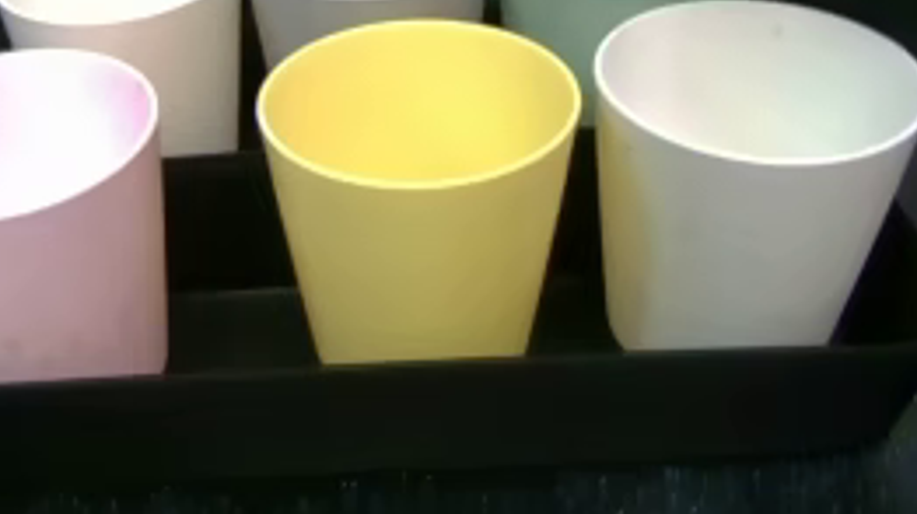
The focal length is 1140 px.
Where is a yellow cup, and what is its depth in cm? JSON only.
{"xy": [418, 113], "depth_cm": 31.8}
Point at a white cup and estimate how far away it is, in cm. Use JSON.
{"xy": [768, 99], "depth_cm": 31.4}
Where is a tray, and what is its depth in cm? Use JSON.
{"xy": [246, 414], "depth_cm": 28.3}
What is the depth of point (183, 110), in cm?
36.6
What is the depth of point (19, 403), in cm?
27.8
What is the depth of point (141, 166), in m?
0.278
